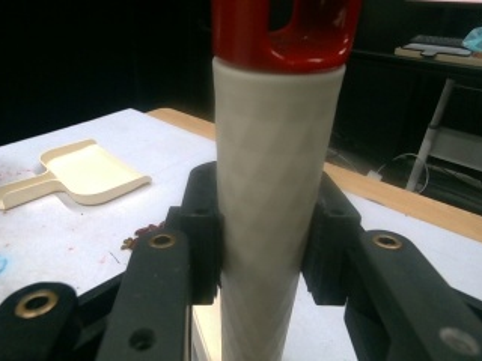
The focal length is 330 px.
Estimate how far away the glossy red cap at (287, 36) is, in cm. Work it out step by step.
Actual span ≈ 2.6 cm
Opposite edges: (213, 36), (353, 36)
Span in the image = 353 - 213 = 140 px
Depth = focal length * actual span / span in the image = 330 * 2.6 / 140 = 6.1 cm
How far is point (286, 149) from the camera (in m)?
0.065
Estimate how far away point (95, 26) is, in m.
1.184
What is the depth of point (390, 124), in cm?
163.0
